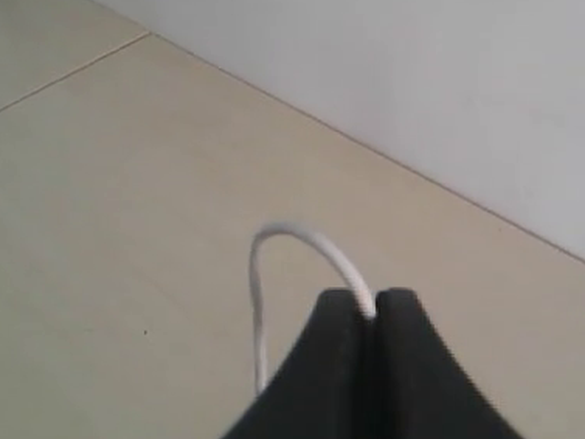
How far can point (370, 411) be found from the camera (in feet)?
0.368

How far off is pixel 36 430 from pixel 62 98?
47.5 cm

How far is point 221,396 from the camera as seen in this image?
2.240 ft

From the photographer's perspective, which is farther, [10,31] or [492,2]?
[10,31]

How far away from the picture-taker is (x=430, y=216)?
0.804 metres

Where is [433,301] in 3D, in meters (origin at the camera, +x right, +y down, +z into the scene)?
(0.133, 0.078, 0.726)

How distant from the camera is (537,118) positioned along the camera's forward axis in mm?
673

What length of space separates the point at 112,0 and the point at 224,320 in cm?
61.9

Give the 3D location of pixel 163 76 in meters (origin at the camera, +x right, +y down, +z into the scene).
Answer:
(-0.172, -0.191, 1.029)

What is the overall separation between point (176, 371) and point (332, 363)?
0.630 meters

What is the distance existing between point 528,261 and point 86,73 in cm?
63.9

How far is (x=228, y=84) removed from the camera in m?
1.005

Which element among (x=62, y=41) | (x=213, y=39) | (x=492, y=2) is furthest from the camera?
(x=62, y=41)

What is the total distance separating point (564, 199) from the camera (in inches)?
28.00

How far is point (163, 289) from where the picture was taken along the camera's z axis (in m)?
0.772

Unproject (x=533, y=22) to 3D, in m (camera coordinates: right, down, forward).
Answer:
(0.200, -0.164, 0.611)

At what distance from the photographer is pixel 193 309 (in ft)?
2.463

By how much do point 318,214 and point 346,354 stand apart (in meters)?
0.726

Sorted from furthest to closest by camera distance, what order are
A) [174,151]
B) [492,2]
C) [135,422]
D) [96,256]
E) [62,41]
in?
[62,41] → [174,151] → [96,256] → [135,422] → [492,2]

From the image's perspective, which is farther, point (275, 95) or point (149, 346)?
point (275, 95)

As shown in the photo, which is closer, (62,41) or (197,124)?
(197,124)

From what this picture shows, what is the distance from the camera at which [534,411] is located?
2.097 ft

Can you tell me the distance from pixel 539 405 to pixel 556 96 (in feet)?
0.854
